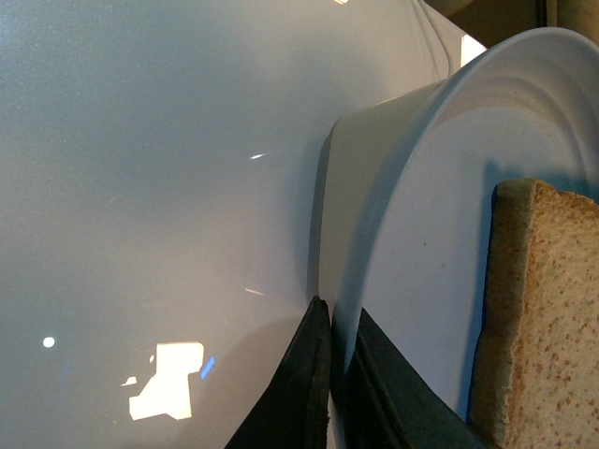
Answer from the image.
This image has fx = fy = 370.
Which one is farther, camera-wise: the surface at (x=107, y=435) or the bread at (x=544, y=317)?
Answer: surface at (x=107, y=435)
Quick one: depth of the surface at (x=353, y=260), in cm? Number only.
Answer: 8.6
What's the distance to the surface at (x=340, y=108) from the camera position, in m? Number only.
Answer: 0.463
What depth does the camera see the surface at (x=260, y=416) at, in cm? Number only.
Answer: 6.3
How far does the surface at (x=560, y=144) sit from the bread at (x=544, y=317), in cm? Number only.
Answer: 7.9
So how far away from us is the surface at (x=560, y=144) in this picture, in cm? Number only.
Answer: 16.4
